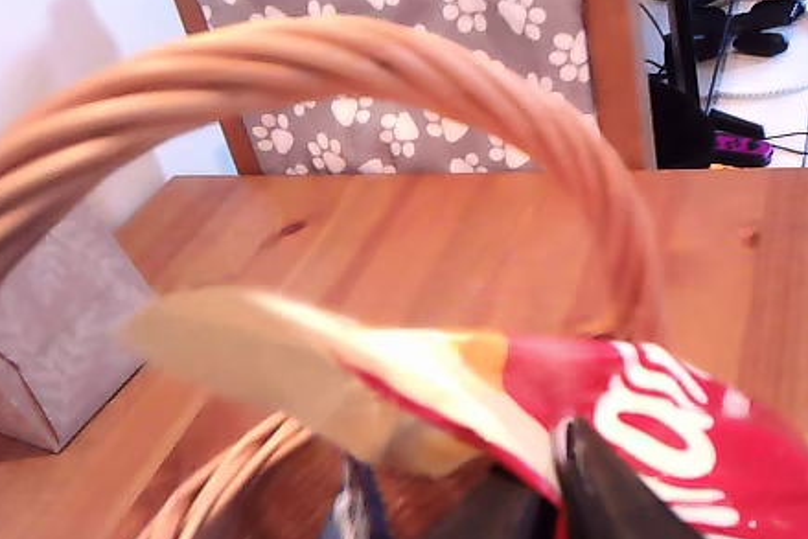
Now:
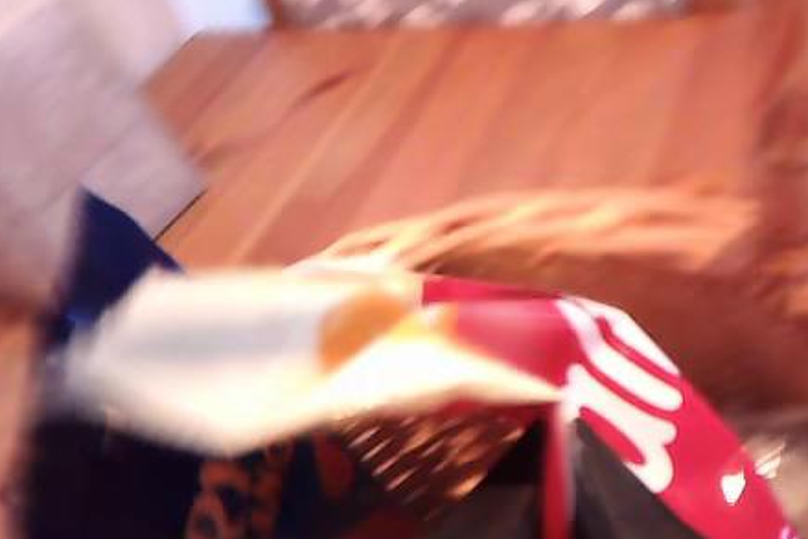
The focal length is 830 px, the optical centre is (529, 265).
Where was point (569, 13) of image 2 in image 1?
[504, 166]
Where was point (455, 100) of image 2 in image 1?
[403, 244]
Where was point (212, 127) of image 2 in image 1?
[186, 268]
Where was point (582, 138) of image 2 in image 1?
[511, 281]
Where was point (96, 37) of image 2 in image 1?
[89, 205]
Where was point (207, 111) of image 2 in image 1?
[181, 252]
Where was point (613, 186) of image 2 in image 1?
[536, 325]
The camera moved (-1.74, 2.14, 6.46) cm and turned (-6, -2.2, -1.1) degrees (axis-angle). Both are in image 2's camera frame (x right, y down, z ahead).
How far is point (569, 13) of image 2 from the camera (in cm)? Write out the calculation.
Same point in image 1: (504, 166)
Lens distortion: small
Corrected for the turn = (504, 166) rotated by (6, 2.2, 1.1) degrees = (539, 76)
Shift in y = 76 − 13 = 63 px
Pixels from centre = 76 − 265 = -189 px
Depth = (focal length × move down − pixels from centre × move ahead) / shift = (830 × 2.14 − (-189) × 6.46) / 63 = (1776.2 − (-1220.94)) / 63 = 2997.14 / 63 = 47.6 cm
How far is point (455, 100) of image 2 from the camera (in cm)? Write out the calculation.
Same point in image 1: (403, 244)
Lens distortion: small
Corrected for the turn = (403, 244) rotated by (6, 2.2, 1.1) degrees = (436, 155)
Shift in y = 155 − 100 = 55 px
Pixels from centre = 155 − 265 = -110 px
Depth = (focal length × move down − pixels from centre × move ahead) / shift = (830 × 2.14 − (-110) × 6.46) / 55 = (1776.2 − (-710.6)) / 55 = 2486.8 / 55 = 45.2 cm
